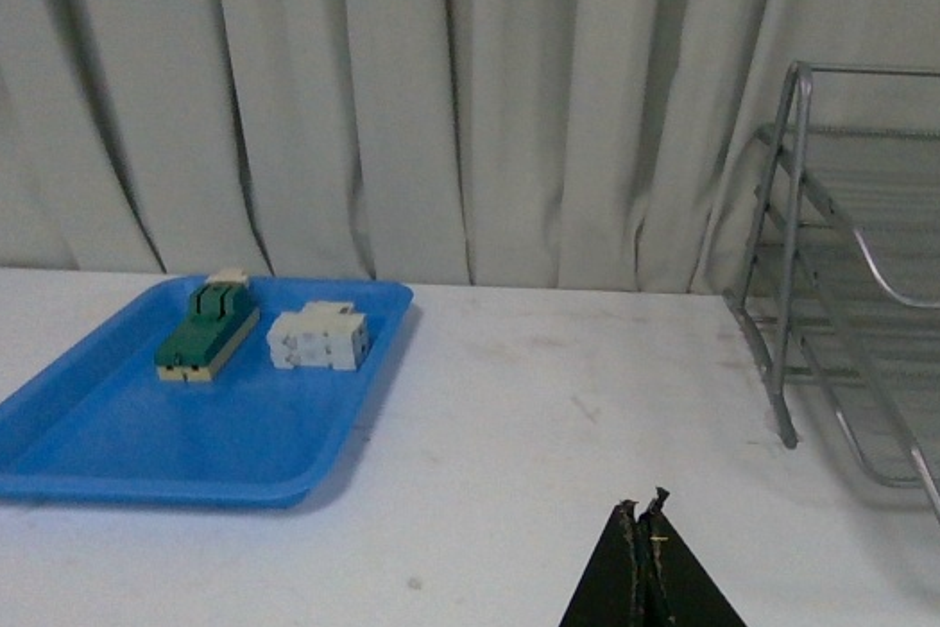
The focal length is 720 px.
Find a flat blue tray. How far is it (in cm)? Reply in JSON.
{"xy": [97, 434], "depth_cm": 54.4}
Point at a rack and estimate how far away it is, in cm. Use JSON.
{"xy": [795, 257], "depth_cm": 58.3}
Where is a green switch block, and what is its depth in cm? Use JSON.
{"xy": [206, 326], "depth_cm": 63.2}
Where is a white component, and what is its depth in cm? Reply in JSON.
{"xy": [316, 339], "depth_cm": 62.0}
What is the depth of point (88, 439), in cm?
53.9
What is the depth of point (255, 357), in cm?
64.7
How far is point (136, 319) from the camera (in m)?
0.659
